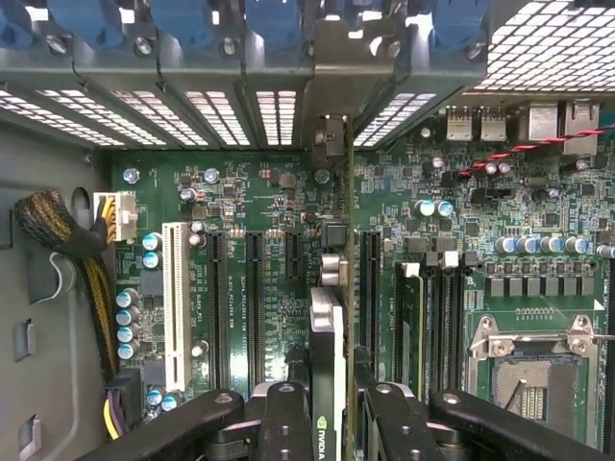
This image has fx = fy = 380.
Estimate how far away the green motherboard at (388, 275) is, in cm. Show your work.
Real span ≈ 27.7 cm
Opposite edges: (116, 245), (608, 301)
Span in the image = √((608 − 116)² + (301 − 245)²) = 495 px
Depth = focal length × real span ÷ span in the image = 380 × 27.7 ÷ 495 = 21.3 cm
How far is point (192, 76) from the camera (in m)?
0.096
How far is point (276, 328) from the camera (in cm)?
20.6
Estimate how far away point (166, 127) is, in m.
0.149
